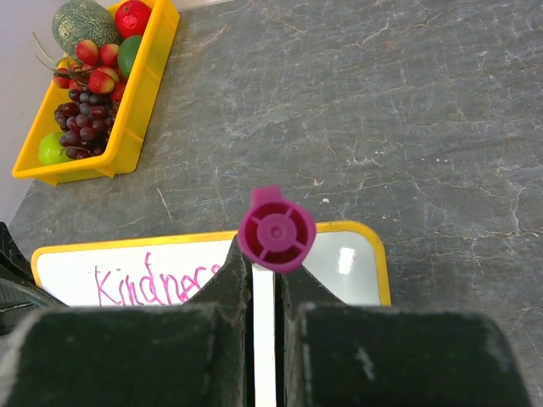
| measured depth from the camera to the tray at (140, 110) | 523 mm |
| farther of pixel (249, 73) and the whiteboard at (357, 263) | Pixel (249, 73) |
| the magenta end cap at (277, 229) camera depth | 82 mm |
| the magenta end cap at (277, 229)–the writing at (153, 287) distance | 202 mm |
